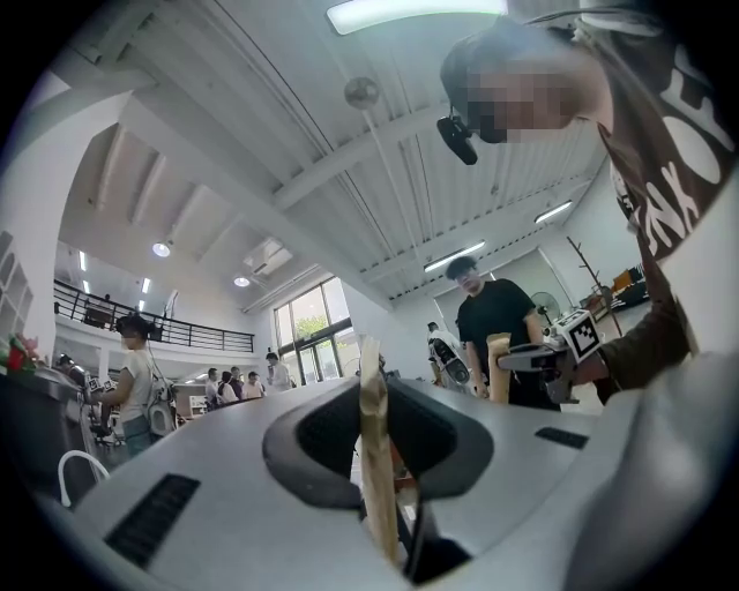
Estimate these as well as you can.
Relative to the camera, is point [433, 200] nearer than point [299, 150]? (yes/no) no
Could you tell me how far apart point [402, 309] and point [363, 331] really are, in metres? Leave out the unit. 1.26
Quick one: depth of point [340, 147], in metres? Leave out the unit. 1.18
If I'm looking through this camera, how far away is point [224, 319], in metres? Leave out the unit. 5.34
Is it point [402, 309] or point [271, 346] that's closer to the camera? point [402, 309]
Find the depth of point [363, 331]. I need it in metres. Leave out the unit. 4.83
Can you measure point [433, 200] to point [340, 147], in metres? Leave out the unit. 1.35
